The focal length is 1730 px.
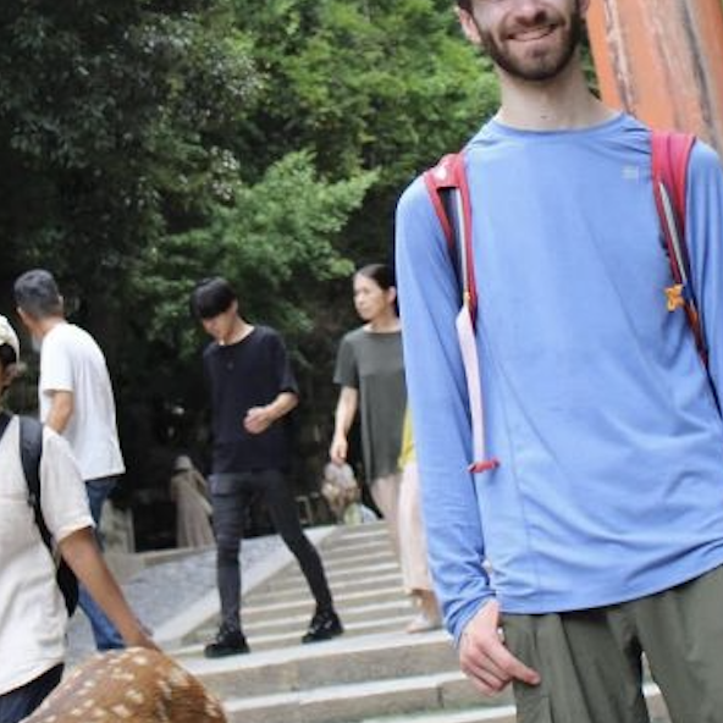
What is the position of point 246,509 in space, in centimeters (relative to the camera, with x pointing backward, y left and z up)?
(-818, 54, -70)

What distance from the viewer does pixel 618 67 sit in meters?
7.67

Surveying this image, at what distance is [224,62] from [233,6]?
352 cm

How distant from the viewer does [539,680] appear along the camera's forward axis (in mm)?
2416

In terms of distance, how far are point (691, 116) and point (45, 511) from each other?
14.5 feet

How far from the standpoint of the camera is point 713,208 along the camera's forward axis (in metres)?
2.48

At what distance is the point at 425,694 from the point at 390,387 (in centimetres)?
169

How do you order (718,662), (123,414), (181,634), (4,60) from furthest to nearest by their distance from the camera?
(123,414), (4,60), (181,634), (718,662)

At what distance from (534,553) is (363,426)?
5.77 meters

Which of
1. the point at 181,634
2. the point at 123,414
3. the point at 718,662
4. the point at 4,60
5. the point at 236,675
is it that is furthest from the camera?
the point at 123,414

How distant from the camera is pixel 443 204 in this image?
255 cm

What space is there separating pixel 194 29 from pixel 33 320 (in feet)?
34.4

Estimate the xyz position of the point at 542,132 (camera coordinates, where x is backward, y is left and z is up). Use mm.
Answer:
(-2529, -265, 335)

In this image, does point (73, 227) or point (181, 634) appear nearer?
point (181, 634)

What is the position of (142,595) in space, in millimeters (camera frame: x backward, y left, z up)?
(-13283, 1677, -1785)

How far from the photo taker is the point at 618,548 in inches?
93.1

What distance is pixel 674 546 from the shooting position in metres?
2.34

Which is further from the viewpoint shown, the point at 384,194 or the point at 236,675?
the point at 384,194

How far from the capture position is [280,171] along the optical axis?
2048 cm

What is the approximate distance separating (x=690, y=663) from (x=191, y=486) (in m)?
18.3

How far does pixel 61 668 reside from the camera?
13.3ft

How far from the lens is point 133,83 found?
1611 cm

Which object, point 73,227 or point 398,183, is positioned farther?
point 398,183
